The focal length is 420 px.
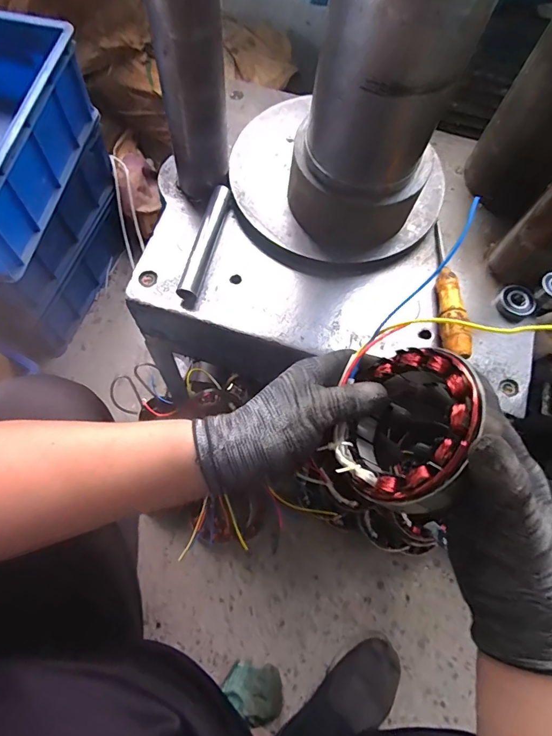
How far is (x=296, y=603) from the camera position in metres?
0.776

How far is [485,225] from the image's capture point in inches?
21.42

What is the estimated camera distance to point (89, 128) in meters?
0.766

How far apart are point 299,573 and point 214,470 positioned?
0.599 meters

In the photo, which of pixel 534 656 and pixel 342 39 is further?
pixel 342 39

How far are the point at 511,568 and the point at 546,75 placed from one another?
1.488 ft

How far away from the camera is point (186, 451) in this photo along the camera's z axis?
0.971 feet

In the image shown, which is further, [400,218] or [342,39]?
[400,218]

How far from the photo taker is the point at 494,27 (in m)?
0.613

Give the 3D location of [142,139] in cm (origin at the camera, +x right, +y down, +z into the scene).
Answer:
(-30.6, -51.8, 94.4)

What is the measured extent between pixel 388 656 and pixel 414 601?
0.119 meters

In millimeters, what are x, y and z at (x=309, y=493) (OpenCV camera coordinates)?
(58, 233, 764)

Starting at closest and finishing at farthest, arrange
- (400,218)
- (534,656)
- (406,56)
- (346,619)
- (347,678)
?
(534,656) → (406,56) → (400,218) → (347,678) → (346,619)

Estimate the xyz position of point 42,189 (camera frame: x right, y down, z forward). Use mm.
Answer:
(-380, -287, 661)

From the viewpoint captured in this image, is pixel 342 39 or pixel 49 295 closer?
pixel 342 39

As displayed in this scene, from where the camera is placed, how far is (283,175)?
1.738 feet

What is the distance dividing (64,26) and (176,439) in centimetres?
72.0

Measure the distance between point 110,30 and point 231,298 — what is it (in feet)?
2.620

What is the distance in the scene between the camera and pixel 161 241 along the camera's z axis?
19.83 inches

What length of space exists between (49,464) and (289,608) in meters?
0.645

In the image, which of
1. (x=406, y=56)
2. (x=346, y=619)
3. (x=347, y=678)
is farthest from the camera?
(x=346, y=619)

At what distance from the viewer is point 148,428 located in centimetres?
31.4

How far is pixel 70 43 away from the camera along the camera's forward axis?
2.160ft
